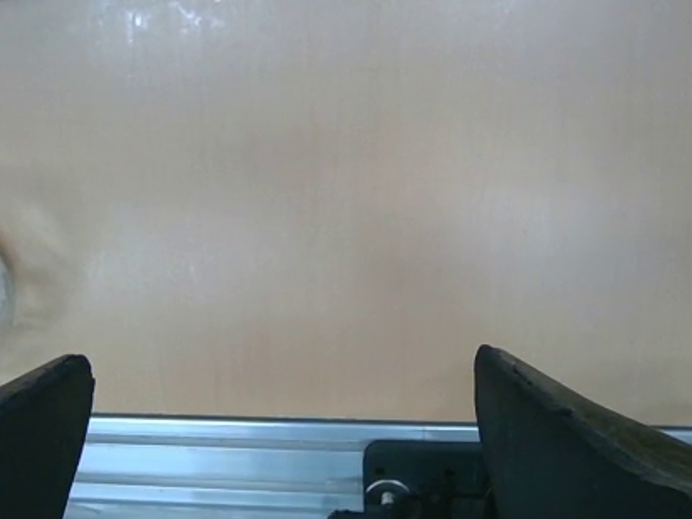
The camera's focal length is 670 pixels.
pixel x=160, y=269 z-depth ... 0.37 meters
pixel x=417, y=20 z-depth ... 0.33 meters
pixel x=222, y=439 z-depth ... 0.39 meters
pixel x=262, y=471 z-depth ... 0.40 meters
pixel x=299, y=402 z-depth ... 0.38 meters
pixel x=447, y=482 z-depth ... 0.40 meters
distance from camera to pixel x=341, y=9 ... 0.33 meters
